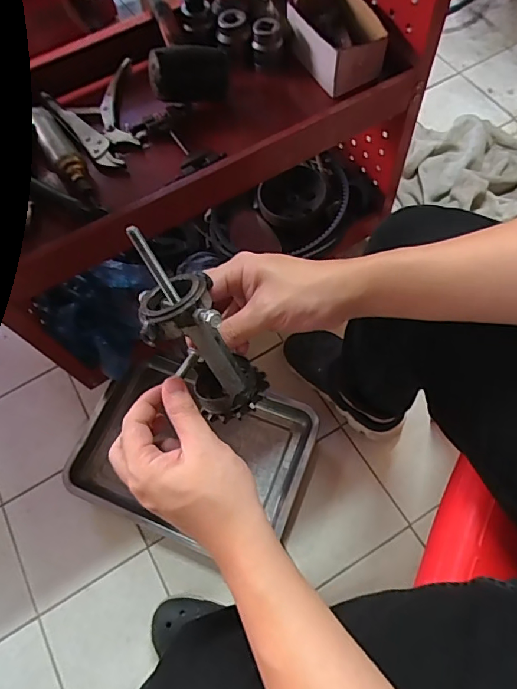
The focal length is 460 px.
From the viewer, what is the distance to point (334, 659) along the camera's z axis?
0.24 meters

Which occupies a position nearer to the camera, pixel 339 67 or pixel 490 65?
pixel 339 67

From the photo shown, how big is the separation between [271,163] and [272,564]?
50.0 centimetres

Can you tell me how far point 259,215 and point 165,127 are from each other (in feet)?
0.88

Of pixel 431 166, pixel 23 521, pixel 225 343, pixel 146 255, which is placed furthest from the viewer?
pixel 431 166

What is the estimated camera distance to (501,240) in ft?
1.00

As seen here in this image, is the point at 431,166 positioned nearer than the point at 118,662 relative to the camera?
No

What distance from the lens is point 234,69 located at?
0.66 m

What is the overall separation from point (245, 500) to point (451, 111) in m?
1.13

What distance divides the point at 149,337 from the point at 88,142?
462mm

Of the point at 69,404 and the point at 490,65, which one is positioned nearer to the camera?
the point at 69,404

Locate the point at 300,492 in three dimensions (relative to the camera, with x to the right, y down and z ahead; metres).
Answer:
(0.073, 0.254, 0.797)

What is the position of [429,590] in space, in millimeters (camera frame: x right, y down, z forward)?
(129, 184, 347)

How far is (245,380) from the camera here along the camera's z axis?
34.3cm

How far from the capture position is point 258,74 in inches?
26.75

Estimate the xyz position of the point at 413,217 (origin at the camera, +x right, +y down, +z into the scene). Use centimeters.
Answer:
(14.3, -11.7, 42.8)

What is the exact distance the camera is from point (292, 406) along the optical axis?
819mm

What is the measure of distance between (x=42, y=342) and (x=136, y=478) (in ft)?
1.40

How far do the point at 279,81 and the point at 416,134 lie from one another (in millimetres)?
483

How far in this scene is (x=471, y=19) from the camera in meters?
1.17

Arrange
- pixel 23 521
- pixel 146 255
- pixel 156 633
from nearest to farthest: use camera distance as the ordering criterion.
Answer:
pixel 146 255 < pixel 156 633 < pixel 23 521

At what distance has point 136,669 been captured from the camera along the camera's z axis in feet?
2.31

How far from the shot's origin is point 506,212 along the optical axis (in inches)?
34.78
